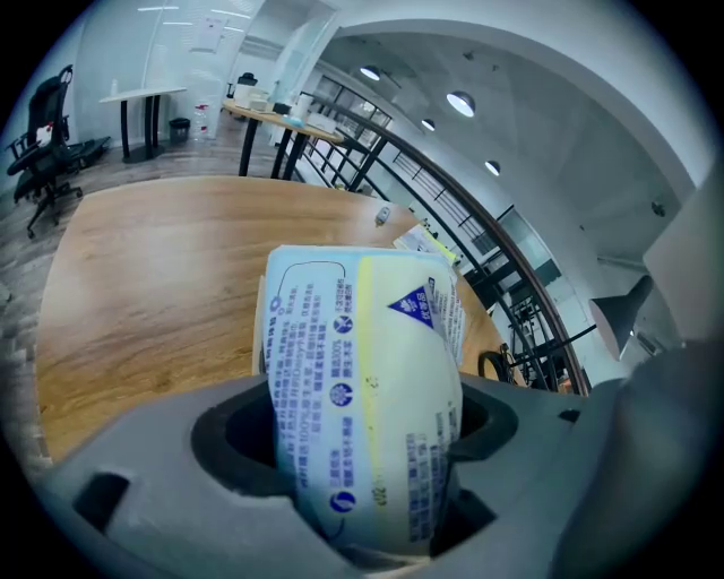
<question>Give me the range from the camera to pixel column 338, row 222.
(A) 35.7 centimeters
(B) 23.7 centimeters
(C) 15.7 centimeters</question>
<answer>A</answer>
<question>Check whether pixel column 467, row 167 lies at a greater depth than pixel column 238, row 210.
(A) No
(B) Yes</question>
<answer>B</answer>
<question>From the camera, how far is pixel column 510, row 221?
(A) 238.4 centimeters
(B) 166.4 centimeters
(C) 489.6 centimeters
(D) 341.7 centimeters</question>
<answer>C</answer>
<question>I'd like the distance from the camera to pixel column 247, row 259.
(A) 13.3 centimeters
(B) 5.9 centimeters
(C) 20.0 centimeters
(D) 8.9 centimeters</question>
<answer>C</answer>
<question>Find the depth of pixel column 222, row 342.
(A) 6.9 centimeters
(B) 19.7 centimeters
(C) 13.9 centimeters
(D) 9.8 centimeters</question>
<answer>C</answer>
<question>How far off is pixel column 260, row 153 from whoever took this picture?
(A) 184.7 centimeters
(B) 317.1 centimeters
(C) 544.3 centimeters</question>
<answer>A</answer>
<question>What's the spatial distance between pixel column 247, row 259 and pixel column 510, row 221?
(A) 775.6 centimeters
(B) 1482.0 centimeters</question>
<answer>A</answer>
